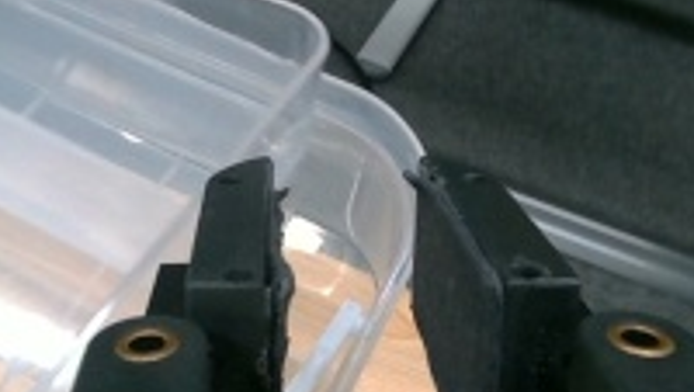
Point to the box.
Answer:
(366, 168)

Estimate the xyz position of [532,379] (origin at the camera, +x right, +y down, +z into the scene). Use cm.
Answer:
(1.8, 1.8, 7.8)

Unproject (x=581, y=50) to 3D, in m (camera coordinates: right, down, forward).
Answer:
(0.443, -0.280, 1.471)

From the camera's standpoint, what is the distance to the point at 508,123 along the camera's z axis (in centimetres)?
132.9

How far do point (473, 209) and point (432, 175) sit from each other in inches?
0.44

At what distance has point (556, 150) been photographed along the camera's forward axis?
1299 millimetres

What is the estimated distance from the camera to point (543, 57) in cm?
144.9

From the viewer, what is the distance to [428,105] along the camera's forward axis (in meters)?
1.33

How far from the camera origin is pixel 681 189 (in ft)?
4.21

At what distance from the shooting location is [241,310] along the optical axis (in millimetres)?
76

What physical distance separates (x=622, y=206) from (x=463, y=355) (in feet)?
4.04

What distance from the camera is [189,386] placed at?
0.06 meters

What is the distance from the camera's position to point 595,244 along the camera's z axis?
3.751 feet
